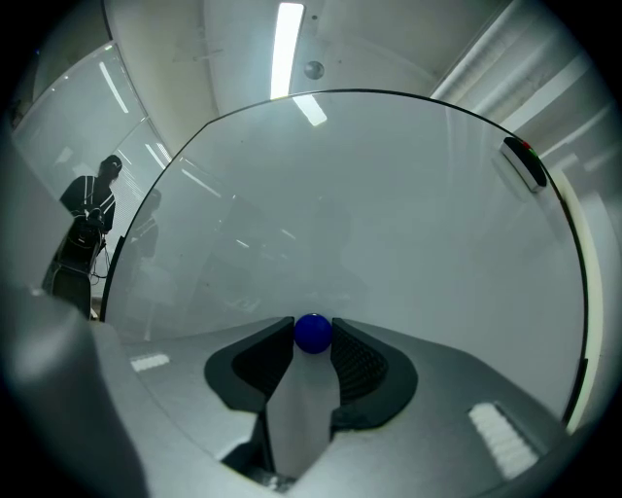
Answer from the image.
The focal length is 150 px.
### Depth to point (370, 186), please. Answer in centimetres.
14.4

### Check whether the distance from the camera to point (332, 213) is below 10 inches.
yes

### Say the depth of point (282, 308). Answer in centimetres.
11.7

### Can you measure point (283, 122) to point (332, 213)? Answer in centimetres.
26.2

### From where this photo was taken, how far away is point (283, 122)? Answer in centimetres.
24.7

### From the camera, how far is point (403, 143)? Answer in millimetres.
160

